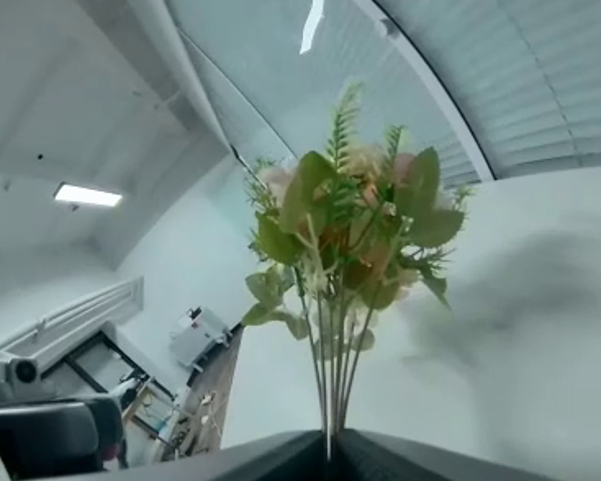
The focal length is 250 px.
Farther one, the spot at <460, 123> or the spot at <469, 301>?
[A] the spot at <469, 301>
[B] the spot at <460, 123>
[B] the spot at <460, 123>

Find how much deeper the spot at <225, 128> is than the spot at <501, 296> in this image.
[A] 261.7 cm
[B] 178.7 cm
[A] 261.7 cm

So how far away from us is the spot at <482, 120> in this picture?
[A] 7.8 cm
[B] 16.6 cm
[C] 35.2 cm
[C] 35.2 cm

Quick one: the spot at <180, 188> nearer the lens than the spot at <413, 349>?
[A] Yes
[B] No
[B] No

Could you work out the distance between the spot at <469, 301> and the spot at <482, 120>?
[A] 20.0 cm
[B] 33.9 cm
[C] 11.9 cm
[B] 33.9 cm

